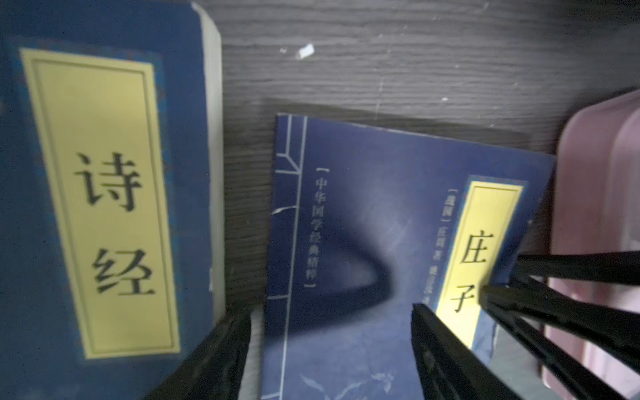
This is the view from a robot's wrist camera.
If the thick blue book @ <103, 193> is to end up where the thin blue book @ <363, 225> is now, must it go right or left in the camera view?
Options: left | right
right
Suppose a coordinate system puts the thin blue book @ <363, 225> at a lower x than the thick blue book @ <103, 193>. Toward which image side, left or right, does x increase?
Options: right | left
left
